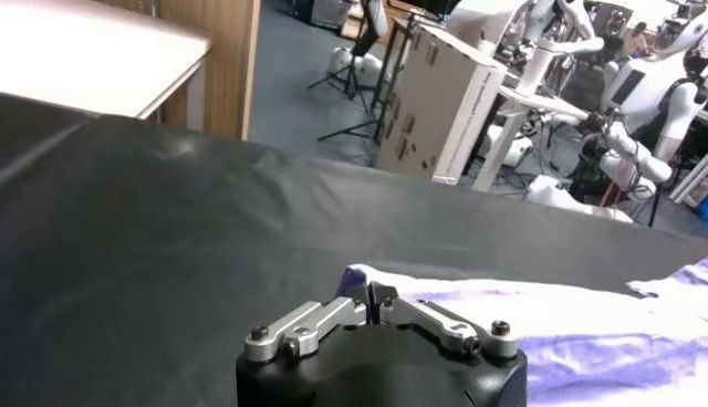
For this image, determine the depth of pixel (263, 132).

It's about 2326mm away.

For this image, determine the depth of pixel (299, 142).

It's about 2342mm away.

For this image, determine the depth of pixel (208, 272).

It's about 313mm away.

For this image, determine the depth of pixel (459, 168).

It's about 1370mm away.

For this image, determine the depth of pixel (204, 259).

It's about 324mm away.

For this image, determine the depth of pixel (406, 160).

It's about 1642mm away.

